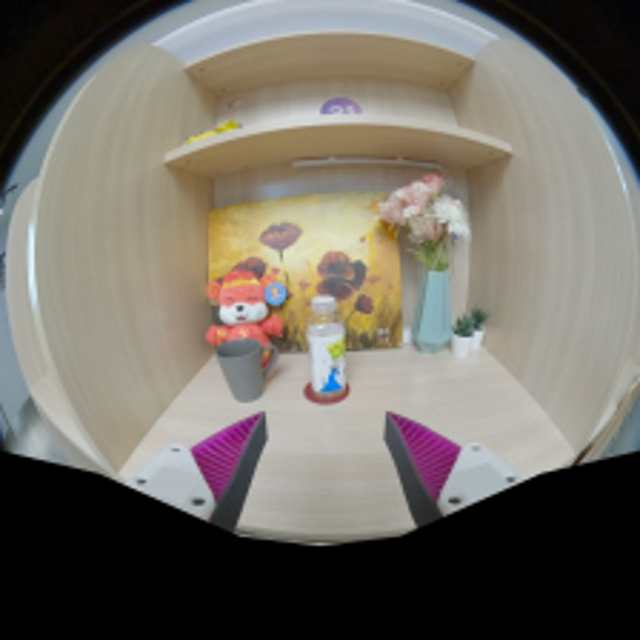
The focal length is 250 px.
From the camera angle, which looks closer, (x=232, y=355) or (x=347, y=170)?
(x=232, y=355)

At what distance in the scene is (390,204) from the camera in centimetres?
46.7

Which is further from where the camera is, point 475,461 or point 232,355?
point 232,355

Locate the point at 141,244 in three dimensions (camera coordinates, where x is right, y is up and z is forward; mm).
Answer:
(-331, 138, 357)

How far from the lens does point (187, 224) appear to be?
51.0 cm

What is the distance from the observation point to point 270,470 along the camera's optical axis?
29.6cm

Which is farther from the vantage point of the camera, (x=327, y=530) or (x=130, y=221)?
(x=130, y=221)

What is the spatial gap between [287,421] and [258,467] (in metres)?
0.108

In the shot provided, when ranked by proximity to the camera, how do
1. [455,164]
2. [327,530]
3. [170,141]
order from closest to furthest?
[327,530] < [170,141] < [455,164]

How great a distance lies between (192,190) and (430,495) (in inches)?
27.28

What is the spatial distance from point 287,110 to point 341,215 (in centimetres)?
38.7

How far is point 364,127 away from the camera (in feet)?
1.153

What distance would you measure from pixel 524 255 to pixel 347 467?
20.43 inches

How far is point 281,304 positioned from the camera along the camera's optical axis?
620 mm

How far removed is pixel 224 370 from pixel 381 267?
425 mm

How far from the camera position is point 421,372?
507 millimetres

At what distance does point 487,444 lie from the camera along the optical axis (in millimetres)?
282

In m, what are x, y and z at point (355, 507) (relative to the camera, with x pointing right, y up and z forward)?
(0.042, -0.224, 0.232)

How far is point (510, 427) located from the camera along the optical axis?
29.8cm

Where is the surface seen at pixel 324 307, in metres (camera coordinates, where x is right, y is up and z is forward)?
(0.006, 0.019, 0.396)

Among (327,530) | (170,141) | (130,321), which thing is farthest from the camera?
(170,141)

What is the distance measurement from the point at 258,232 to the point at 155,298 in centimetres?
31.1

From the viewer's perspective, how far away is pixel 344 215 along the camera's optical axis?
583 millimetres
